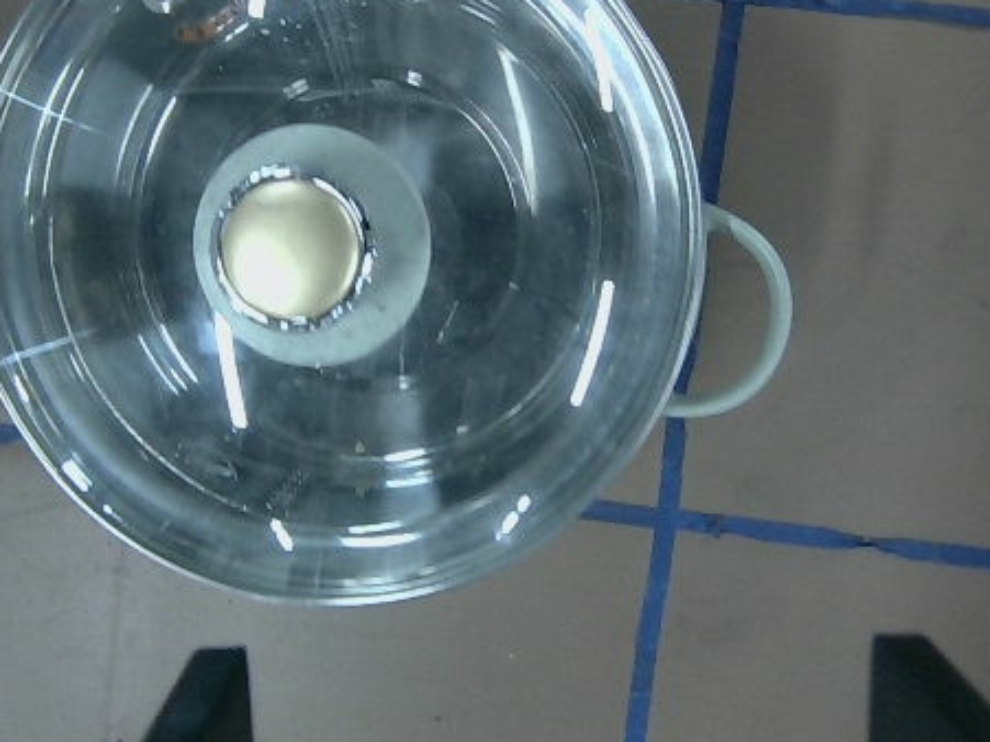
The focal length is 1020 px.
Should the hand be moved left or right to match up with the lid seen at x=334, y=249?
Left.
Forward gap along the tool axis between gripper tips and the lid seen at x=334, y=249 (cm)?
11.9 centimeters.
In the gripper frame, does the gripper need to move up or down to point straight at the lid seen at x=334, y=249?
Up.
